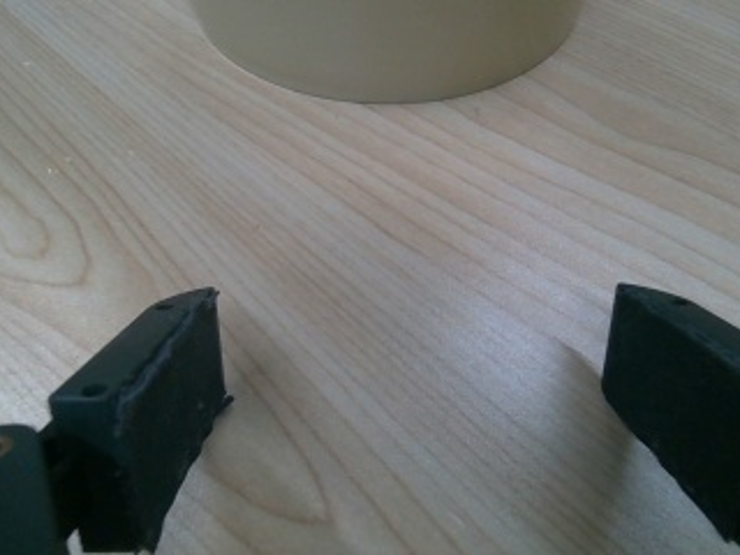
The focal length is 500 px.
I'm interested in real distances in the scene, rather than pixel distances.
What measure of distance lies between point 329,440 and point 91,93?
123mm

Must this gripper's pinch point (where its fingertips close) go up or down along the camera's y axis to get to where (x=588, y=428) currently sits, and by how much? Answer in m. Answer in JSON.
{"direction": "down", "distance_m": 0.021}

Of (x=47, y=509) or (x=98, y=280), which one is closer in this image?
(x=47, y=509)

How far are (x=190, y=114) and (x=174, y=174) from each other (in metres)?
0.02

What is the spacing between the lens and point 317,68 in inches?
5.35

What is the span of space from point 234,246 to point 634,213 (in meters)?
0.10

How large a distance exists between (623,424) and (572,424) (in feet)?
0.03

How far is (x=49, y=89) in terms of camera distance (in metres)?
0.15

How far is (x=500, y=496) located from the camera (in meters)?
0.09

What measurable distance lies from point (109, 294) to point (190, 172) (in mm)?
38

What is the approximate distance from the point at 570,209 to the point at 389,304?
52 mm

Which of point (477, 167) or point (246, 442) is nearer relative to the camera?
point (246, 442)

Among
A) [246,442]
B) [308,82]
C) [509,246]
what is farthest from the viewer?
[308,82]

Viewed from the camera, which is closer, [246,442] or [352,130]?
[246,442]

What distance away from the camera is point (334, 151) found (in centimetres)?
13.4

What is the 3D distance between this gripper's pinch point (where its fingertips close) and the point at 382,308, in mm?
7

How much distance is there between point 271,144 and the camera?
0.445ft

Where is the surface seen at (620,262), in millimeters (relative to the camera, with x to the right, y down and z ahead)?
(59, -4, 117)

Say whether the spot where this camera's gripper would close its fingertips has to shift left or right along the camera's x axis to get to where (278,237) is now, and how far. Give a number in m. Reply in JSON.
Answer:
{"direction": "left", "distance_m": 0.031}

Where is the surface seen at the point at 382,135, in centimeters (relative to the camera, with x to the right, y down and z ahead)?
(0.3, -3.9, 13.7)

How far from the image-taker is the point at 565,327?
10.9 centimetres

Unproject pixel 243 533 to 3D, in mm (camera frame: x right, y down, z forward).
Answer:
(-23, 46, 90)

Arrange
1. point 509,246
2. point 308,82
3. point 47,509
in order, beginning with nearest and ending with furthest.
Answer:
point 47,509, point 509,246, point 308,82

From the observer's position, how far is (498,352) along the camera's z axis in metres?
0.11

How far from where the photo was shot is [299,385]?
10.3cm

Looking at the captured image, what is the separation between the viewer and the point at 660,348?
2.98 inches

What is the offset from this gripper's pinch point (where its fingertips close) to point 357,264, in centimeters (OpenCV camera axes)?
(-1.2, -1.2, 0.5)
